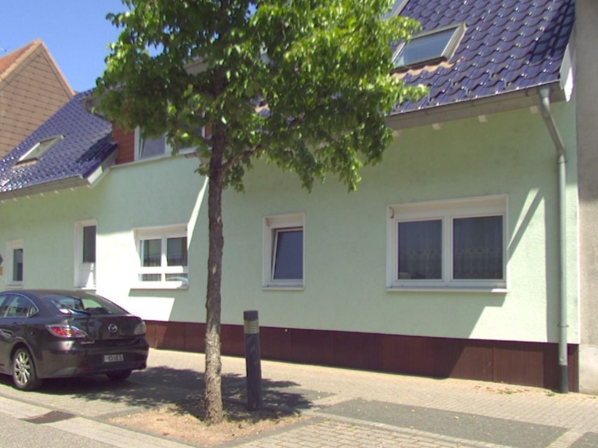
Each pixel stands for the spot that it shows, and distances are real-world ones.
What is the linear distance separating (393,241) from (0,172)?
1359 cm

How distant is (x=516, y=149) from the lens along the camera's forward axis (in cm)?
943

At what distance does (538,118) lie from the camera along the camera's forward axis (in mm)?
9302

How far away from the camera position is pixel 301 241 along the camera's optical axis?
11.9 m

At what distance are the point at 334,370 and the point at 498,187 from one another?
4034 mm

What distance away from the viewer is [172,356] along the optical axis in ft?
41.4

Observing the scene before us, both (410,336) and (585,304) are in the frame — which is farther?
(410,336)

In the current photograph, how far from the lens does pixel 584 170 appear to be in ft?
29.3

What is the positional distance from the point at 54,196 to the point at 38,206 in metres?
0.82

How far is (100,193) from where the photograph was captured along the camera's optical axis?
15.3m

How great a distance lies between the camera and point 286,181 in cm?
1186

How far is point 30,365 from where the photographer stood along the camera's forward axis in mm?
7976

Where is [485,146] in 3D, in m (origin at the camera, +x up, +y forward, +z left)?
(1.15, 9.69, -2.86)

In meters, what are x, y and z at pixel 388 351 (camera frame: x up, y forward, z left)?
(-2.11, 10.30, -1.51)

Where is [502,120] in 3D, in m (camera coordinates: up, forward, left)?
(1.52, 9.60, -3.07)

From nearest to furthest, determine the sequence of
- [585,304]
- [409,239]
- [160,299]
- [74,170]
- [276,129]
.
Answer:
[276,129] < [585,304] < [409,239] < [160,299] < [74,170]

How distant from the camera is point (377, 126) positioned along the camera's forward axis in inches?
256

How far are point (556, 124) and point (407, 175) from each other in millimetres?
2512

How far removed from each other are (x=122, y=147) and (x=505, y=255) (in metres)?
9.74

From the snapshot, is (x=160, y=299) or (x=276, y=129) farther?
(x=160, y=299)

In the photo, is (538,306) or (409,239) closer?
(538,306)

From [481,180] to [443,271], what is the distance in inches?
61.5

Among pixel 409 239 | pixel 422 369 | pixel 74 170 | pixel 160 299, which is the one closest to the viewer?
pixel 422 369
